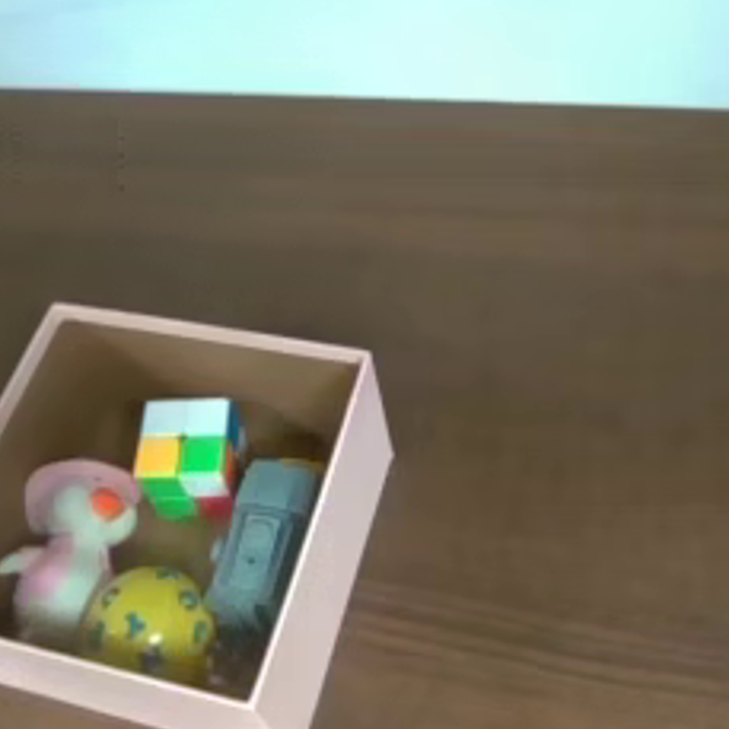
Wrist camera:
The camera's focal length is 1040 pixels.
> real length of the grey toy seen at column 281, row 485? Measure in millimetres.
91mm
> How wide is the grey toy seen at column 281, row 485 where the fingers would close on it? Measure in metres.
0.038m
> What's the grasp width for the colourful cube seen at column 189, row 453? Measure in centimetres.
5.6cm
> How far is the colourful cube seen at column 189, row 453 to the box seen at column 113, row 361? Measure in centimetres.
8.1cm
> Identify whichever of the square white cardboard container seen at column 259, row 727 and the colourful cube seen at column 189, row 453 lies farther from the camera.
the colourful cube
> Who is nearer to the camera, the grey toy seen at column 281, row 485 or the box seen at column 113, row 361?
the grey toy
